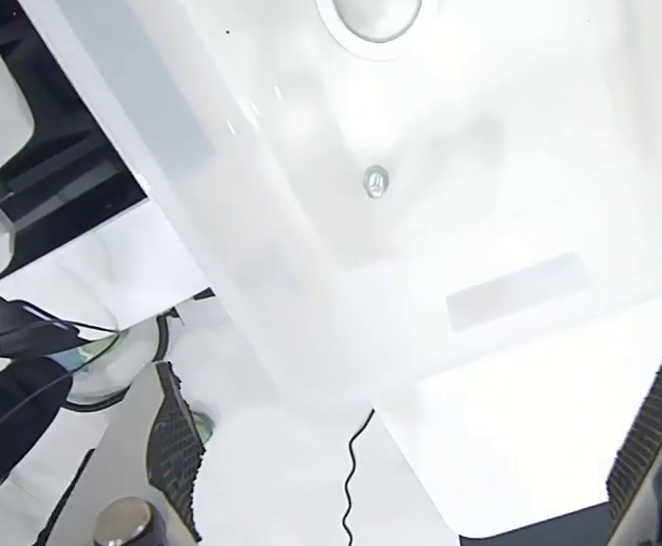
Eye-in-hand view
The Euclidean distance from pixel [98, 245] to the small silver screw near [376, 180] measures 569 millimetres.
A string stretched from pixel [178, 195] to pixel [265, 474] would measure 1325 millimetres.
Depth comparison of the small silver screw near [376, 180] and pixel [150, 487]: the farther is the small silver screw near [376, 180].
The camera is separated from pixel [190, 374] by 1219 millimetres.
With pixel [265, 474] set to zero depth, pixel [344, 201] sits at -1103 millimetres.
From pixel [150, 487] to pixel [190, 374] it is 1181 millimetres.
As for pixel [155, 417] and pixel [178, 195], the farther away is pixel [178, 195].
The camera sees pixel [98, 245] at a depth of 730 millimetres.
